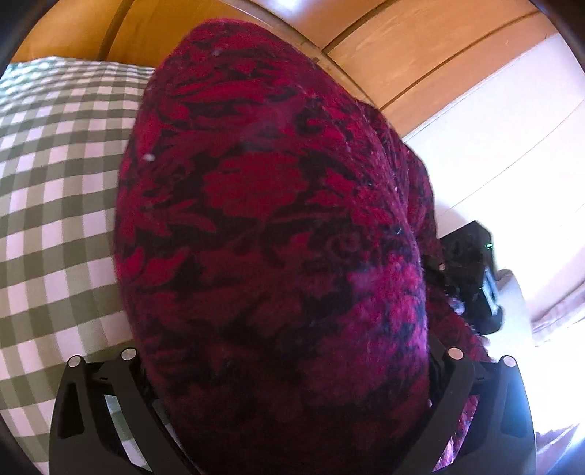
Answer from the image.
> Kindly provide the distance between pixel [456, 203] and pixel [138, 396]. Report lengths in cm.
about 116.4 cm
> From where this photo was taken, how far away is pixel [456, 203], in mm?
about 856 mm
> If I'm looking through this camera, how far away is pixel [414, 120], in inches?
about 32.5 in
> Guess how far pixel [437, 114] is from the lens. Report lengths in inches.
about 31.8 in
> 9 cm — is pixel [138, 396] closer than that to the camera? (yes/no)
yes
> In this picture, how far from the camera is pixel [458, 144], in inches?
about 30.7 in
